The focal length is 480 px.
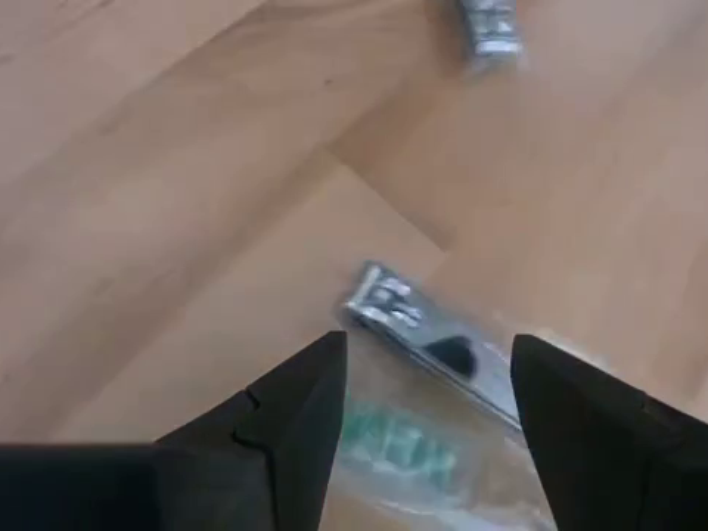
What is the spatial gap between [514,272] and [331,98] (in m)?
0.076

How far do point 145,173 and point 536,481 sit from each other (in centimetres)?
13.0

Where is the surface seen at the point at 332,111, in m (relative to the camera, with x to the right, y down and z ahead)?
(-0.006, -0.046, 0.144)

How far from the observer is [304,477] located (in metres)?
0.073

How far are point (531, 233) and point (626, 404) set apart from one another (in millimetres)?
88

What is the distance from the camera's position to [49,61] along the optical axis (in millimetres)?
128

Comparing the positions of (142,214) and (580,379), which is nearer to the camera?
(580,379)

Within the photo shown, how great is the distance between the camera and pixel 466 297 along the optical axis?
0.137 metres

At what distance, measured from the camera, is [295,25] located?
15.0 cm

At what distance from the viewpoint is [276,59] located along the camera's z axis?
0.474 feet

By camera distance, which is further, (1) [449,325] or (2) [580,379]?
(1) [449,325]

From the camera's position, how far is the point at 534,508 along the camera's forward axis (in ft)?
0.403

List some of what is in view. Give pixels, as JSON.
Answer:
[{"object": "clear-wrapped toiletry packet", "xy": [421, 354]}]

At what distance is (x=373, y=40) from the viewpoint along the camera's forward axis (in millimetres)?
156

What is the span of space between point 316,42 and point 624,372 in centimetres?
14.0

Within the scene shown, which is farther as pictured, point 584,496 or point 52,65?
point 52,65

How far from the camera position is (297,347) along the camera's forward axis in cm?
12.1

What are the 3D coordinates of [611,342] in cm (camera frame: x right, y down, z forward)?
(8.1, 2.4, 14.4)
